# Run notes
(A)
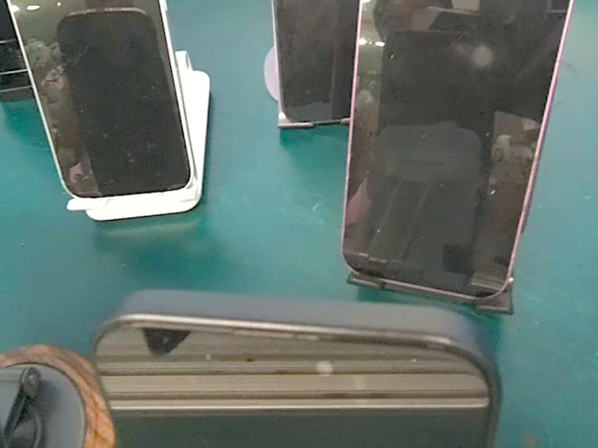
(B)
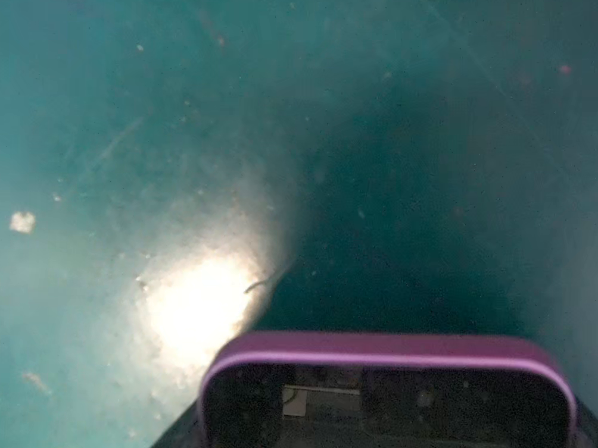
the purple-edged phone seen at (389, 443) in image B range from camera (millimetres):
84
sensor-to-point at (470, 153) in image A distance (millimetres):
230
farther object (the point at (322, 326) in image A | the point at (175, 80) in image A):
point at (175, 80) in image A
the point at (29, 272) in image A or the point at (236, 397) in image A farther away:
point at (29, 272) in image A
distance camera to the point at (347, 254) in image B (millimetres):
91
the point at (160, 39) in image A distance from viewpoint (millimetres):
280
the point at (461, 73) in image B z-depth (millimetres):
75
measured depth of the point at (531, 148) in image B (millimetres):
75
